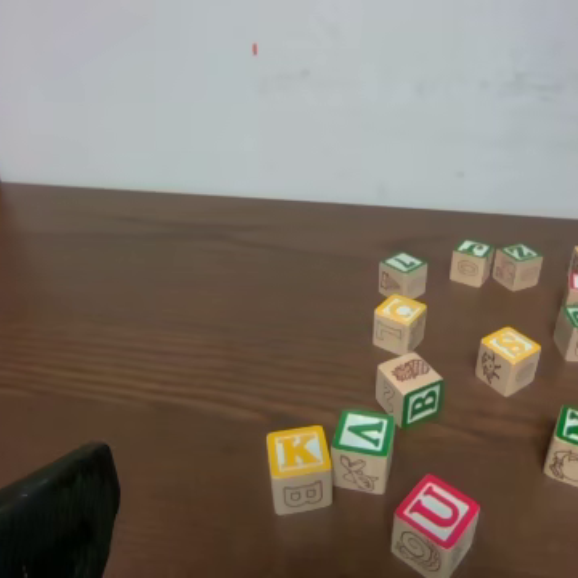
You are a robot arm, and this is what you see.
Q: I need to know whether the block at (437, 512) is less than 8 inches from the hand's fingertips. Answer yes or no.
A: Yes.
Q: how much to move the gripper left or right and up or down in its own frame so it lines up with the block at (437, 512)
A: Right 1.3 inches and down 4.9 inches.
